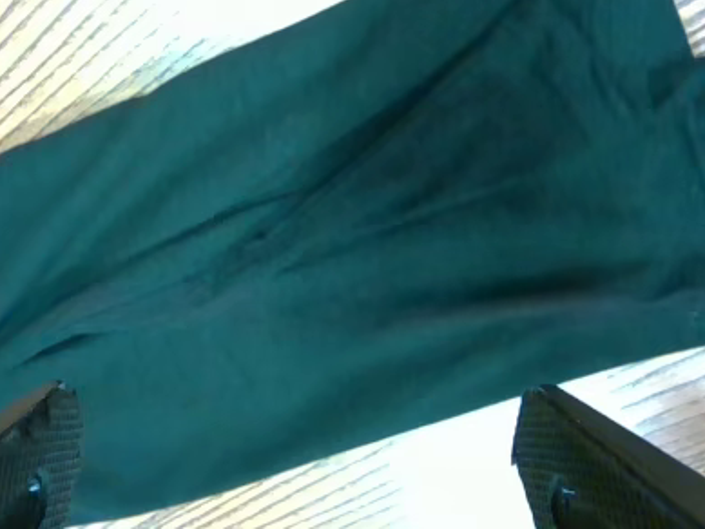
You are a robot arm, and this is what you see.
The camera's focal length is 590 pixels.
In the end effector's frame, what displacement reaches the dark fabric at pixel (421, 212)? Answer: 5.5 cm right, then 4.4 cm down, then 16.8 cm forward
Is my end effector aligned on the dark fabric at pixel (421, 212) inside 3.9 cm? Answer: no
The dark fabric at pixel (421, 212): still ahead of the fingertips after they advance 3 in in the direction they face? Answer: yes
